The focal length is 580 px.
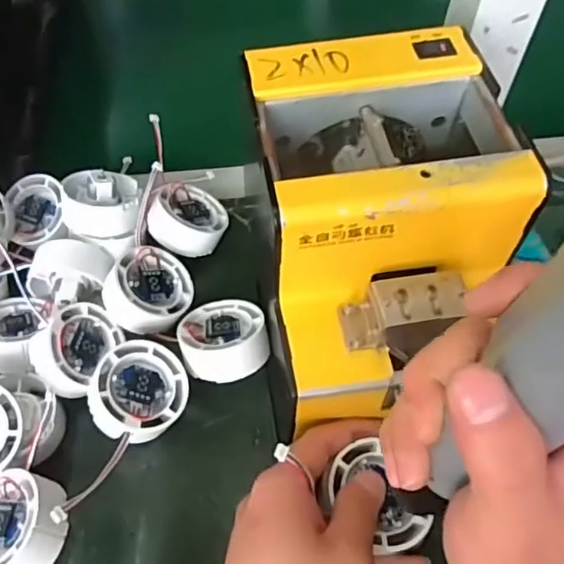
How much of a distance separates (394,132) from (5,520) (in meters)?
0.311

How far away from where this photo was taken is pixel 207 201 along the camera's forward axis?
0.425 metres

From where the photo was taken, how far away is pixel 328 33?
110.4 cm

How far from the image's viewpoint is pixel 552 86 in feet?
3.582

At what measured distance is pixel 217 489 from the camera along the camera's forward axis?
1.087 ft

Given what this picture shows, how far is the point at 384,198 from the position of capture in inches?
10.40

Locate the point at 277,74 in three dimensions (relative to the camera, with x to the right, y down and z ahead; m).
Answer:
(-0.003, -0.109, 0.307)

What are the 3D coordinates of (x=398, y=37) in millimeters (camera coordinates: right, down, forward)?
(63, -133, 324)

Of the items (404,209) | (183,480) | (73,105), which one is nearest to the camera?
(404,209)

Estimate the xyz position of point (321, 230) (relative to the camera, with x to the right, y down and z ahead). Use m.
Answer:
(0.017, -0.023, 0.266)

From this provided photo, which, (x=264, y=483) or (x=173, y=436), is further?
(x=173, y=436)

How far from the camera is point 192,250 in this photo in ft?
1.327

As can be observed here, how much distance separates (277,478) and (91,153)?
0.491 meters

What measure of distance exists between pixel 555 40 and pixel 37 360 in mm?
1048

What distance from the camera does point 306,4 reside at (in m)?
1.082

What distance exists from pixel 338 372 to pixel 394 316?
39 mm

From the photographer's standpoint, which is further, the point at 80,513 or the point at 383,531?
the point at 80,513

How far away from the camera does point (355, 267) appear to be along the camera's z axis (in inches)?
12.14

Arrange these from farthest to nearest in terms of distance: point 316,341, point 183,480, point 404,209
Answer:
point 183,480 → point 316,341 → point 404,209

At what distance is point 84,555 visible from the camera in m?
0.311

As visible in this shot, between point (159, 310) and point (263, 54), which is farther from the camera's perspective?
point (159, 310)

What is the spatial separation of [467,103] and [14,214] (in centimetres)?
31.2

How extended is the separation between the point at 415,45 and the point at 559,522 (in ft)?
0.801
